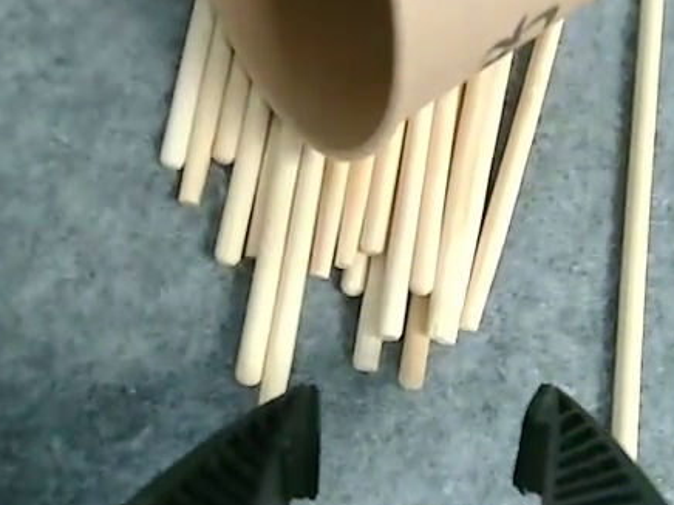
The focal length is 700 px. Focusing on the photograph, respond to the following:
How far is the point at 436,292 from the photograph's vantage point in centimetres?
15.6

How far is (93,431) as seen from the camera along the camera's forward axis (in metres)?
0.144

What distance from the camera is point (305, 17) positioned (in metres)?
0.163

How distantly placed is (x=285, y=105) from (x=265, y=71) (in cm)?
1.0

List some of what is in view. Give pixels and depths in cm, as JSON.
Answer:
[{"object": "cup", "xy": [394, 5], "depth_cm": 10.2}]

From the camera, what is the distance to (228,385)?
0.151 metres

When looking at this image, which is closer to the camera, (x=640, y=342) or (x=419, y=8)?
(x=419, y=8)

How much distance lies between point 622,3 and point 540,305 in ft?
0.310

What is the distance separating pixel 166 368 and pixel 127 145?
0.052 m

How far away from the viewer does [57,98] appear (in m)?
0.164

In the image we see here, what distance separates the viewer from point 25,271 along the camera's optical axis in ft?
0.498

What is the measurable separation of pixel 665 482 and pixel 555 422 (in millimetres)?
67

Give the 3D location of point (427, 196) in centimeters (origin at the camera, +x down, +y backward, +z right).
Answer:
(-1.3, -16.1, 2.1)

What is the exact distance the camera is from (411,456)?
6.01 inches

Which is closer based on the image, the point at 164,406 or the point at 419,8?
the point at 419,8

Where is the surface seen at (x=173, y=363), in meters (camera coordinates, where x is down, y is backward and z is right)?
(0.024, -0.151, -0.035)

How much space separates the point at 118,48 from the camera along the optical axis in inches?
6.68
